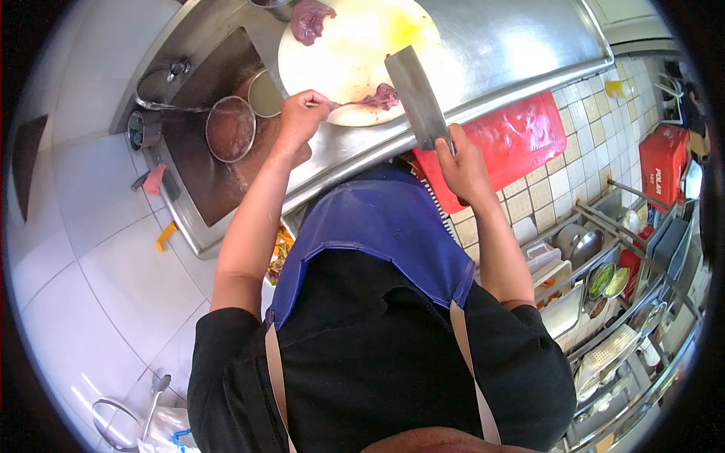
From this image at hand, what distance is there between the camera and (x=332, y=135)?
58.8 centimetres

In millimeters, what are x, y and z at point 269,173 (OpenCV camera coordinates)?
(-151, -66, 352)

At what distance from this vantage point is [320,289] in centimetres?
23.3

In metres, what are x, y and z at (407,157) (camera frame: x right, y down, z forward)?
(0.171, -0.219, 0.873)

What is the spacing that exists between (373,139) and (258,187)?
32.5cm

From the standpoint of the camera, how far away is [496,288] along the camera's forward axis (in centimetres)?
35.7

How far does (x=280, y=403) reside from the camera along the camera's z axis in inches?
5.04

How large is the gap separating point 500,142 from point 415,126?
0.539 metres

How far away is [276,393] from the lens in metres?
0.135

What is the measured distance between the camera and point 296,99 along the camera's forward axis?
1.185 feet

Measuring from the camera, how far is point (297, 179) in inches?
23.05

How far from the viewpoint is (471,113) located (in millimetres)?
464

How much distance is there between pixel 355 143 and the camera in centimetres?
57.9

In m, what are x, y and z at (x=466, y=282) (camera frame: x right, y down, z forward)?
(0.105, 0.069, 0.212)

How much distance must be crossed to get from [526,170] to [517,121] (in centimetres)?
19.9
